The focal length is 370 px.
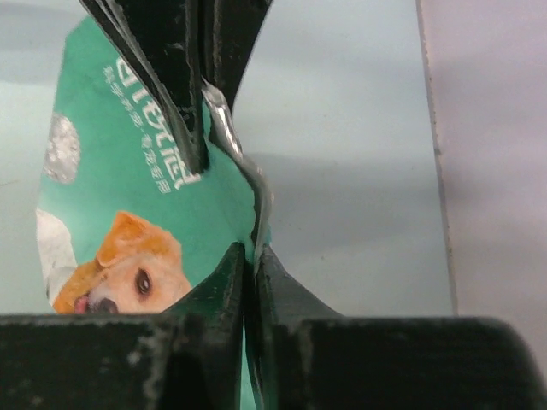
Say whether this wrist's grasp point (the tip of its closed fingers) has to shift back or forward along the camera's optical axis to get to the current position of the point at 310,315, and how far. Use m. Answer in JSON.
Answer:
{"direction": "back", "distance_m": 0.072}

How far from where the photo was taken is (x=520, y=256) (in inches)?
22.19

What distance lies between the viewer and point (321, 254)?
53.8cm

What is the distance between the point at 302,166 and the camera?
0.544 metres

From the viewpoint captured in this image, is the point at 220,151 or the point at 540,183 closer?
the point at 220,151

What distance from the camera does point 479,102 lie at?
24.27 inches

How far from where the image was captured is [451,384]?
0.103 ft

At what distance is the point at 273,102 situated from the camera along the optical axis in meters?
0.536

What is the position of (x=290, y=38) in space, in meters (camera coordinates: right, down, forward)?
(0.024, -0.254, 0.563)

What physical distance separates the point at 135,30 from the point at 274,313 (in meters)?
0.073

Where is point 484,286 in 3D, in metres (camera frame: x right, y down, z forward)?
(0.340, 0.132, 0.613)

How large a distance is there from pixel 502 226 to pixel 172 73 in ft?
2.039

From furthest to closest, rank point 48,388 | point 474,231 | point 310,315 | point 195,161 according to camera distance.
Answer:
point 474,231 > point 195,161 > point 310,315 > point 48,388

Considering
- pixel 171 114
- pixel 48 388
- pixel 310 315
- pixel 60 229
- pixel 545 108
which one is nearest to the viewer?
pixel 48 388

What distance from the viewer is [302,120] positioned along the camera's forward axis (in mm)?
554

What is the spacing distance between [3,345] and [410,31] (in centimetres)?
77.8

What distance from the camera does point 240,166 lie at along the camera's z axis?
123 millimetres

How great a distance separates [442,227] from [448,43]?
0.325 meters

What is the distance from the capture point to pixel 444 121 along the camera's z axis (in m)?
0.677

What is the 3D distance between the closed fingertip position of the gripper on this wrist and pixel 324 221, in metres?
0.407

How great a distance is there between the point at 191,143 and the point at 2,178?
1.187 ft

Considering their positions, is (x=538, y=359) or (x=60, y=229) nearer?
(x=60, y=229)

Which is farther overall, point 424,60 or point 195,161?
point 424,60

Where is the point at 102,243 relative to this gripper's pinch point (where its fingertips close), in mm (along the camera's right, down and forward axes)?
(-93, 5, 66)

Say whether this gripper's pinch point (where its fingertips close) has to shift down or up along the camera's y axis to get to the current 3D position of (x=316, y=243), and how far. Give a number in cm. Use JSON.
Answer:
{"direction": "down", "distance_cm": 3.7}

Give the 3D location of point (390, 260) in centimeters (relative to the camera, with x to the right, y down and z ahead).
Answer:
(18.3, 8.8, 59.2)

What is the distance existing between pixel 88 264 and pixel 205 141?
0.140 m
